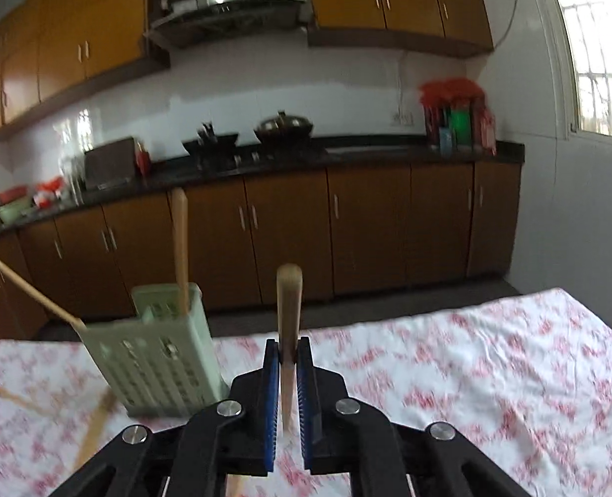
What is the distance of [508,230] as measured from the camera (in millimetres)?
1501

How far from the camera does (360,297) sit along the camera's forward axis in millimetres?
1623

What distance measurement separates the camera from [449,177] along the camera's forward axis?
1374 millimetres

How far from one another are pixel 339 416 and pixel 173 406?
28.3cm

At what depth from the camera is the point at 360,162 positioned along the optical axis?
1.326m

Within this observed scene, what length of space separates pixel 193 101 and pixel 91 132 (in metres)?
0.775

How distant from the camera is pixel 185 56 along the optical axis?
1.525 meters

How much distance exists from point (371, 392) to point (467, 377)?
12.3cm

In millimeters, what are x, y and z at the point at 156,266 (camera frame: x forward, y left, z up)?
(1400, 742, -79)

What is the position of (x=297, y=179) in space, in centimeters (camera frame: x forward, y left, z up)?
(132.9, 3.5, 30.3)

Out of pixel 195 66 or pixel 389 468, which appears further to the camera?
pixel 195 66

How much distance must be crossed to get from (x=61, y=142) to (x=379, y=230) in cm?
220.6

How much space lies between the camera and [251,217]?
4.488ft

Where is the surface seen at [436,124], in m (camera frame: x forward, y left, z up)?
(1.669, -0.807, 0.777)

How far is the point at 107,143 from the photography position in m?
1.641

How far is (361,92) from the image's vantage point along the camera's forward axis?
1.702m

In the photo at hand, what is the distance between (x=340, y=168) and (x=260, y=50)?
0.973 m

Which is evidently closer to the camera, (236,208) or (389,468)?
(389,468)

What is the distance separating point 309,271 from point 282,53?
130.6 centimetres

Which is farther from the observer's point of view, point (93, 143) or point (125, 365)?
point (93, 143)

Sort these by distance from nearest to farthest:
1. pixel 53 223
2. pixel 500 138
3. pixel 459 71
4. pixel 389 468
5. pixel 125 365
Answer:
pixel 389 468, pixel 125 365, pixel 53 223, pixel 500 138, pixel 459 71

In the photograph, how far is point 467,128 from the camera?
5.192 feet

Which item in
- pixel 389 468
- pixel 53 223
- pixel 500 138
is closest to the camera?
pixel 389 468
